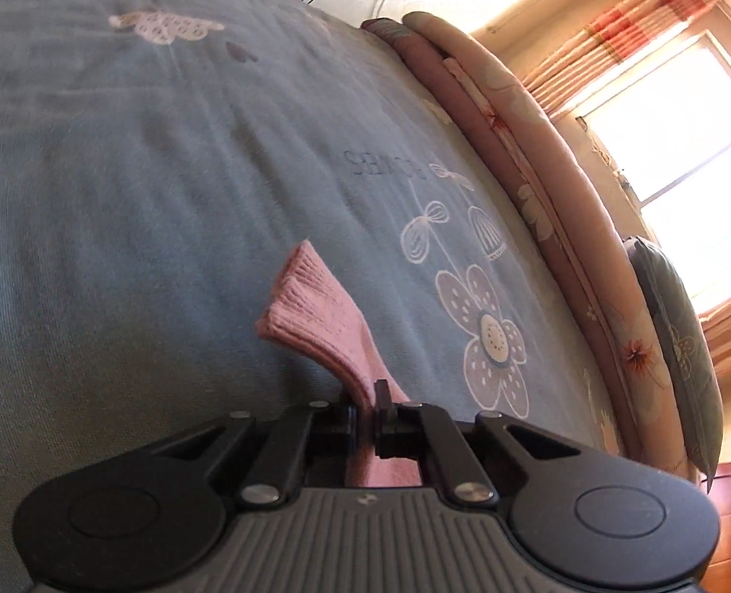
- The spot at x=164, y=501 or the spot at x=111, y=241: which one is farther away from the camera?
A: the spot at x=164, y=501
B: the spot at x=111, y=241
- B
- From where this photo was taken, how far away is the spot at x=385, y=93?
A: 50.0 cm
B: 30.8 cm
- A
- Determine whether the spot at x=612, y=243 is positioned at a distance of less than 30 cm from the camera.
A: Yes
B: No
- B
